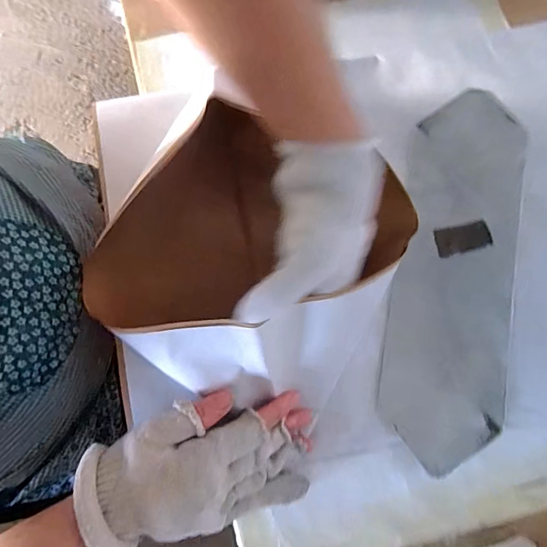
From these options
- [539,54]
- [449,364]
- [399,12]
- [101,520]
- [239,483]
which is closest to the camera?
[101,520]

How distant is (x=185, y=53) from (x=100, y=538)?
0.42 metres

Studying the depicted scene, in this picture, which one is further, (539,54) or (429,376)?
(539,54)

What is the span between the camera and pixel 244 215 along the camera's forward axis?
354mm

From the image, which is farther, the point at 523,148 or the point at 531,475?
the point at 523,148

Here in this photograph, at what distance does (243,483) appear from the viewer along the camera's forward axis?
0.28 m

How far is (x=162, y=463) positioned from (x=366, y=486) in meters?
0.16

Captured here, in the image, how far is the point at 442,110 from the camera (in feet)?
1.17

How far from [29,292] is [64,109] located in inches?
42.29

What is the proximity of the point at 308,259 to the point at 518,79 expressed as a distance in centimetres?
29.9

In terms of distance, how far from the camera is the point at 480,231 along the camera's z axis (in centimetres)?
32.9

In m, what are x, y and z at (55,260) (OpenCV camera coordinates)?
(-0.172, -0.011, 0.295)

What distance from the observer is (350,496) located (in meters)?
0.30

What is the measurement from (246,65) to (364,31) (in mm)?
274

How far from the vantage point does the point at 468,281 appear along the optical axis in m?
0.32

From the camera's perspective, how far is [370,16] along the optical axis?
0.39 metres

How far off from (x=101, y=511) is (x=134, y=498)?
0.88 inches

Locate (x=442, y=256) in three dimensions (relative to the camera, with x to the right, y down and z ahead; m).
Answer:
(0.148, -0.015, 0.328)

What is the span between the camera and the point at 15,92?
115.1 cm

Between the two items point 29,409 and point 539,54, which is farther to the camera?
point 539,54

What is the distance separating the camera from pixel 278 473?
295mm

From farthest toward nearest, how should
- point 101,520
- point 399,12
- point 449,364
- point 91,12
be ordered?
point 91,12 → point 399,12 → point 449,364 → point 101,520

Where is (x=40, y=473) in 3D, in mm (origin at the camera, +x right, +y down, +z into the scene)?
(-215, 185, 346)
